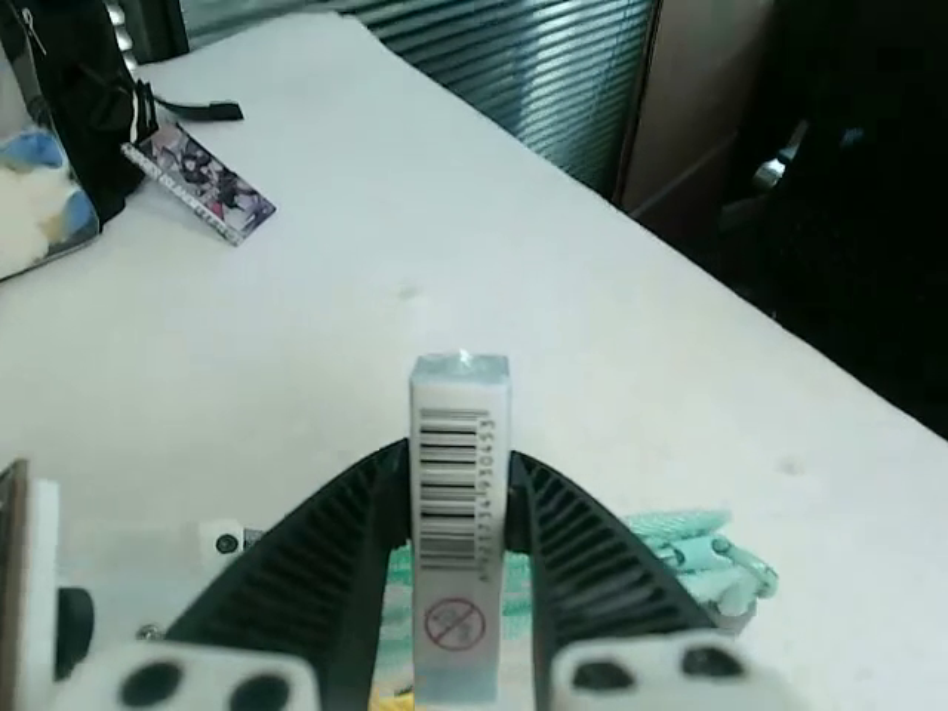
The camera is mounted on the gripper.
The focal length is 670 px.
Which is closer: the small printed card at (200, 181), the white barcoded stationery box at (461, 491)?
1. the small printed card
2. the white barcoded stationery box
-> 2
